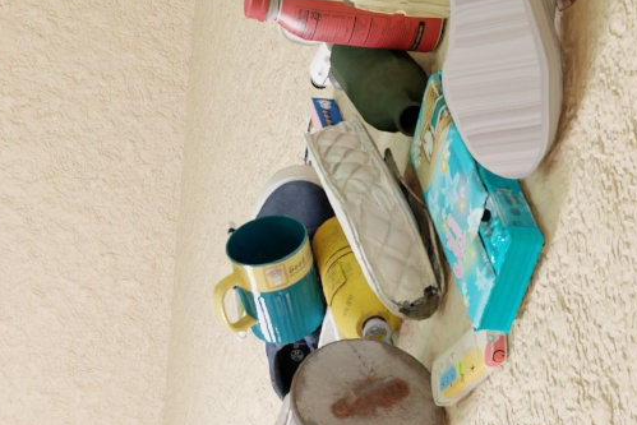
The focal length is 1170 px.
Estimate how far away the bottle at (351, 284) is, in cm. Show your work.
Edges: (319, 226), (393, 342)
Actual size ≈ 13.3 cm
Size in the image = √((393 - 319)² + (342 - 226)²) = 138 px
Depth = focal length × actual size / size in the image = 1170 × 13.3 / 138 = 112.8 cm
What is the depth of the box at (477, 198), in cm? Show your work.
Edges: (429, 78), (517, 312)
Actual size ≈ 19.3 cm
Size in the image = √((517 - 429)² + (312 - 78)²) = 250 px
Depth = focal length × actual size / size in the image = 1170 × 19.3 / 250 = 90.3 cm
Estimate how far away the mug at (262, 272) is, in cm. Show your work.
Edges: (269, 215), (269, 343)
Actual size ≈ 12.9 cm
Size in the image = 343 - 215 = 128 px
Depth = focal length × actual size / size in the image = 1170 × 12.9 / 128 = 117.9 cm
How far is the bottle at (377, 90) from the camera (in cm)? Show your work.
Edges: (328, 76), (428, 76)
Actual size ≈ 9.3 cm
Size in the image = 428 - 328 = 100 px
Depth = focal length × actual size / size in the image = 1170 × 9.3 / 100 = 108.8 cm
